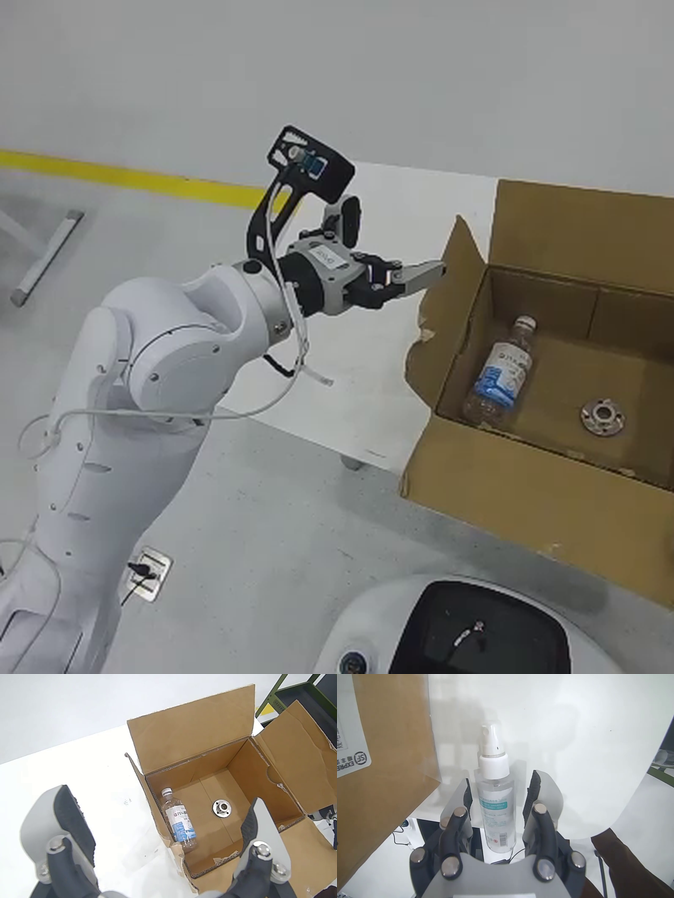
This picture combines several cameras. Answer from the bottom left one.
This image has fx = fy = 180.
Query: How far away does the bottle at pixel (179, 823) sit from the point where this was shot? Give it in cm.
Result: about 45.0 centimetres
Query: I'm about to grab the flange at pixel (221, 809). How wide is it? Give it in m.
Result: about 0.059 metres
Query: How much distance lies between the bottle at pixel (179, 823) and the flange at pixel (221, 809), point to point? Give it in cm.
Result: about 16.2 centimetres
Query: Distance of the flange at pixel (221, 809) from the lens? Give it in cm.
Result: about 53.5 centimetres
